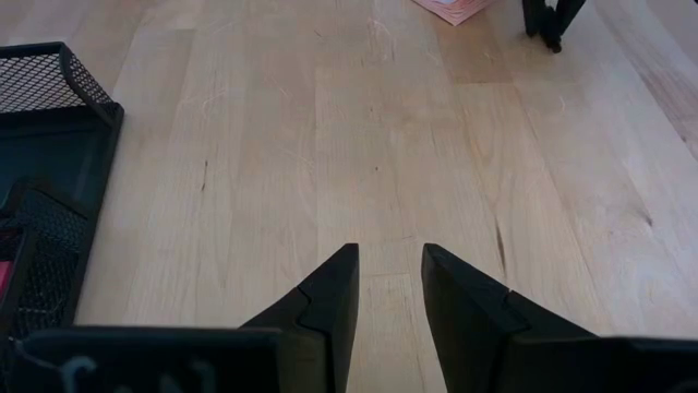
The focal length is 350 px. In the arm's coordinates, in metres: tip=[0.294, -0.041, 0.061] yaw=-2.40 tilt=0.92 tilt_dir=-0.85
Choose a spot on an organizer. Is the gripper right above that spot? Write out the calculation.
Organizer: at (61, 118)
Where the gripper would land: (370, 319)
Gap right in the image ≈ -0.197 m
Gap up in the image ≈ 0.125 m
Image right, in the arm's axes = (cos(yaw), sin(yaw)) = (cos(-2.40), sin(-2.40)) = (-0.737, -0.675)
Image up, in the arm's axes = (-sin(yaw), cos(yaw)) = (0.675, -0.737)
Move = gap right × image right + gap up × image up = -0.197 × (-0.737, -0.675) + 0.125 × (0.675, -0.737) = (0.230, 0.041) m
New position = tip + move = (0.294, -0.041) + (0.230, 0.041) = (0.524, 0.000) m
Distance to move = √(0.230² + 0.041²) = 0.234 m
Lined up (within 0.02 m)? 0.234 ≥ 0.02, so no
